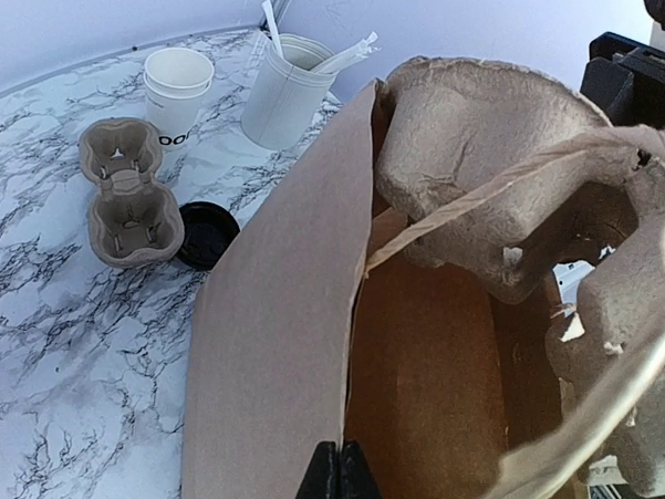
pixel (128, 424) z distance from camera - 30.7 cm
Euclidean pixel (128, 424)–pixel (584, 51) - 79.7 cm
pixel (124, 438)-pixel (584, 51) closer to camera - Pixel (124, 438)
pixel (422, 14) z-depth - 59.4 cm
Distance (pixel (124, 438), pixel (422, 14)) - 78.6 cm
distance between pixel (363, 475) and pixel (333, 371) - 3.8 cm
pixel (363, 475) distance to camera - 7.2 cm
